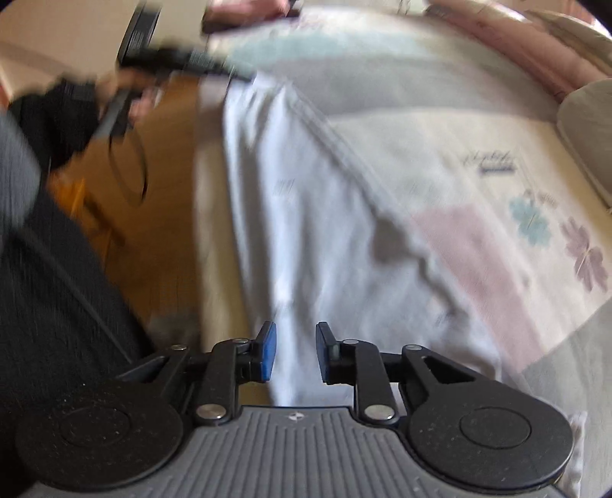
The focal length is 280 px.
farther from camera (pixel (x=125, y=265) vs pixel (x=355, y=305)) ... pixel (x=125, y=265)
farther from camera (pixel (x=96, y=209) vs pixel (x=283, y=97)) ... pixel (x=96, y=209)
distance between pixel (x=261, y=260) and pixel (x=519, y=369) ... 25 cm
pixel (x=261, y=260) z distance from camera ... 24 cm
